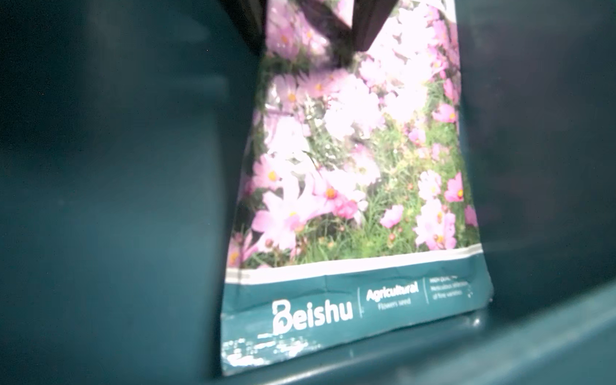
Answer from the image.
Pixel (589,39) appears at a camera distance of 3.0 inches.
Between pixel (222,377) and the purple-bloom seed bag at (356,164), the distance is 2.8 inches.
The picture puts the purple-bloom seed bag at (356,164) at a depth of 3.4 inches.
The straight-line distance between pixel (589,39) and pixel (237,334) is 5.4 inches.
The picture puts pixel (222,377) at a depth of 2.8 inches.
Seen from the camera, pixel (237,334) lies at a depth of 2.7 inches.
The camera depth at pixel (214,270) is 3.1 inches.
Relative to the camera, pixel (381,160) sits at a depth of 3.5 inches.
